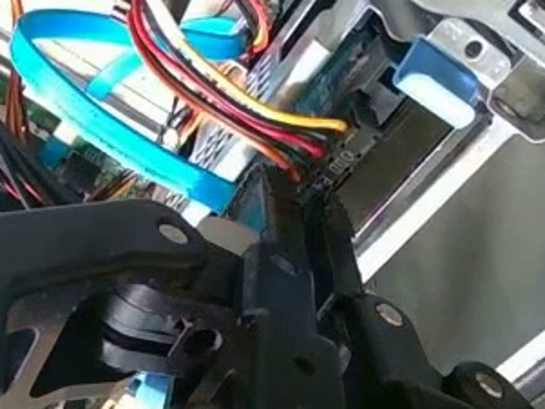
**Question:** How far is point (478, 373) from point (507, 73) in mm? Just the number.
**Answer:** 57

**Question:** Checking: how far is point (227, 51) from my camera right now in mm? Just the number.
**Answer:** 210

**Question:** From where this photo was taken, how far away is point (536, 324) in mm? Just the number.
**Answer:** 201

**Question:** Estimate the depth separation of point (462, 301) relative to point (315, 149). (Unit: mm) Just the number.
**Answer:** 88

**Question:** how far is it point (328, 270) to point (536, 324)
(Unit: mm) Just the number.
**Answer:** 94

